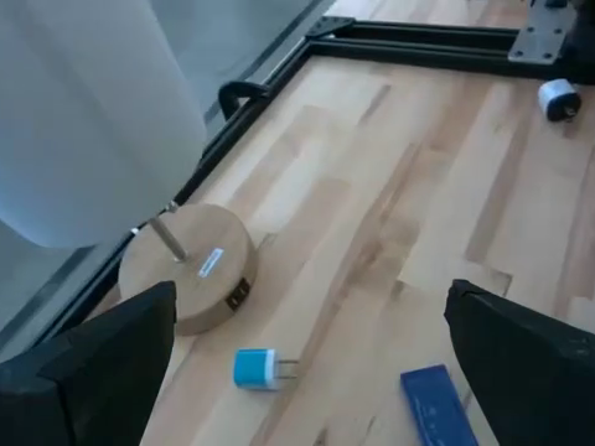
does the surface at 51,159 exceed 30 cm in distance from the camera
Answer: Nope.
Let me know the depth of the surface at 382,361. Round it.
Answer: It's roughly 33 cm from the lens.
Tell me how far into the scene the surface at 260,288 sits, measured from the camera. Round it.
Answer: Roughly 40 cm from the viewpoint.
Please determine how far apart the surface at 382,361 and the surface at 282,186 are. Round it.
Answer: approx 23 cm
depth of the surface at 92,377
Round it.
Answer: That's 6 cm.
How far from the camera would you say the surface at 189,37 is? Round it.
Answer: 282 cm or so.
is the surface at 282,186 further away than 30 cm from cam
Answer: Yep.
